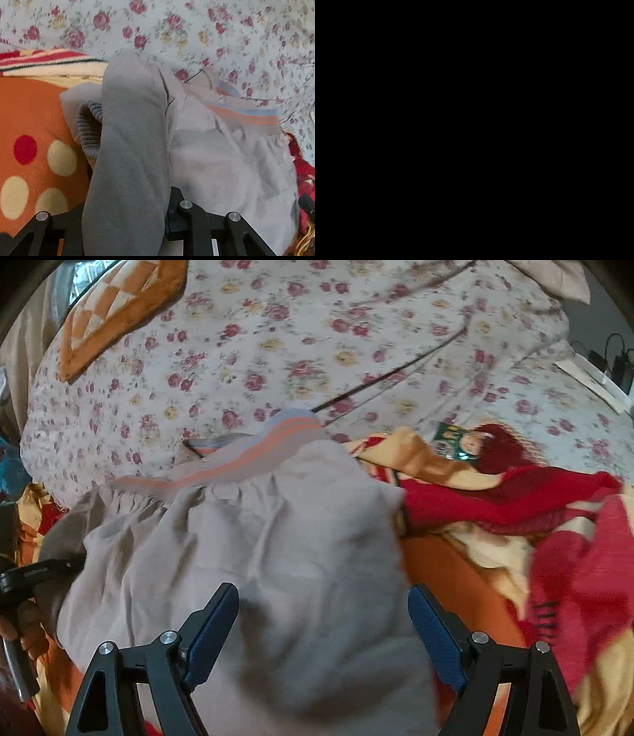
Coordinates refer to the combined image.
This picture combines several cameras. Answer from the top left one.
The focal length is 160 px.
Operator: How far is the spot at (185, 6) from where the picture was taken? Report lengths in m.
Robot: Somewhere near 0.209 metres.
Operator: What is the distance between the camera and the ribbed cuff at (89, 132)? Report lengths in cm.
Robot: Maybe 11.6 centimetres.
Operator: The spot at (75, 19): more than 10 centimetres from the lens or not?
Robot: Yes
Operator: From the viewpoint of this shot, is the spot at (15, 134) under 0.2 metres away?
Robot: Yes
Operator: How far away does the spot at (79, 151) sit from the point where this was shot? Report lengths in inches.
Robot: 5.7 inches, roughly.
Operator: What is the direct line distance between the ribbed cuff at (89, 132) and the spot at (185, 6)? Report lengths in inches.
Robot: roughly 9.7 inches
